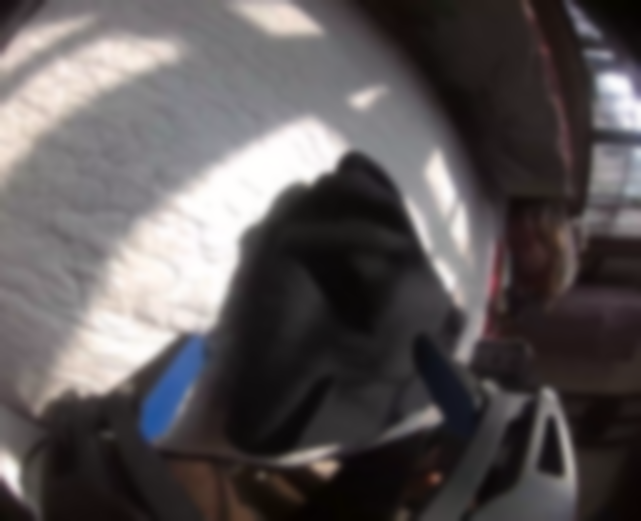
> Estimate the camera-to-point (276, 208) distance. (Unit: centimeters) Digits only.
11.8
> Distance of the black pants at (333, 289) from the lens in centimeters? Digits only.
11.7
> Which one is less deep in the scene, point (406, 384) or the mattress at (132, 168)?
mattress at (132, 168)
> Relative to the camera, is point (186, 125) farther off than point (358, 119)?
nope
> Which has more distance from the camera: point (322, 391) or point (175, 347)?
point (322, 391)
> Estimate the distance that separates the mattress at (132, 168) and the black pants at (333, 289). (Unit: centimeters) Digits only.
10.4
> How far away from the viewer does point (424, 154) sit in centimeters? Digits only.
22.5
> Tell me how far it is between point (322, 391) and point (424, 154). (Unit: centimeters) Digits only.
24.3
